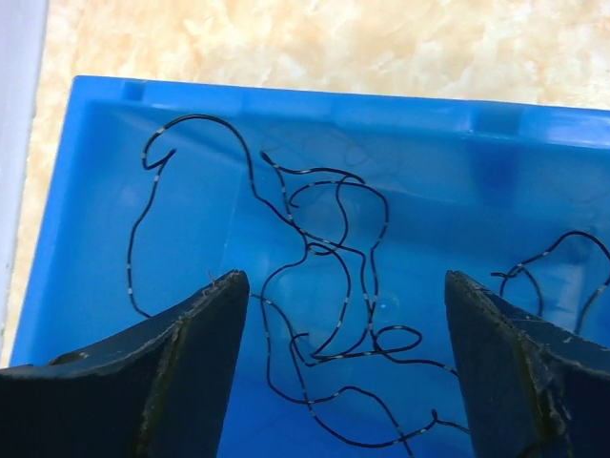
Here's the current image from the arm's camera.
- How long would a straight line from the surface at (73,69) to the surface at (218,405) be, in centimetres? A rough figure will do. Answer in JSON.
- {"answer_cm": 35}
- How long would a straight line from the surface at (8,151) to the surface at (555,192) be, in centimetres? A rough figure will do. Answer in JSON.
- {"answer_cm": 44}
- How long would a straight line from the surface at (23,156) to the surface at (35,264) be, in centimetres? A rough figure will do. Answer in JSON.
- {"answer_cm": 26}
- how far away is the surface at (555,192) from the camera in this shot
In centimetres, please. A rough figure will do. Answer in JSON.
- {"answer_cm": 14}
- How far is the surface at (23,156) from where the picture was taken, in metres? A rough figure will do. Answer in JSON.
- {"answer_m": 0.39}
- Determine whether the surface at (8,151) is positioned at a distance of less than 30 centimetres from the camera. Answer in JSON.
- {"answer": false}
